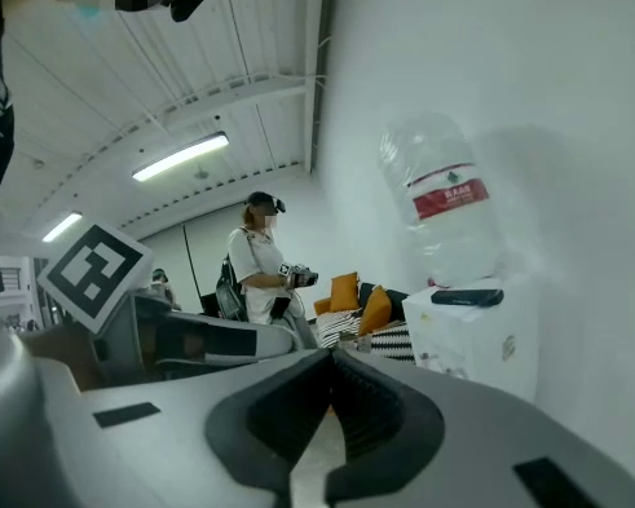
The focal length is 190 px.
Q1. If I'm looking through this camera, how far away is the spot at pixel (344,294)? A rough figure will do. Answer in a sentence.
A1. It's roughly 2.3 meters from the lens.

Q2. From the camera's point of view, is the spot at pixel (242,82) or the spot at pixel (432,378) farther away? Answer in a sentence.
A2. The spot at pixel (242,82) sits farther back.

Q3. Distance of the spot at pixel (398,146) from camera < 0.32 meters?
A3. No

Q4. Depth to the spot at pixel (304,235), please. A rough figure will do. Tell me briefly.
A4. Around 3.3 meters.

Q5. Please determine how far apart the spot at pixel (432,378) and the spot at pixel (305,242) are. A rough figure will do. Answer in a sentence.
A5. It's about 3.3 meters.

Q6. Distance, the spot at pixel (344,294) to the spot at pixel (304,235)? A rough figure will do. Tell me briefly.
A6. Approximately 1.4 meters.

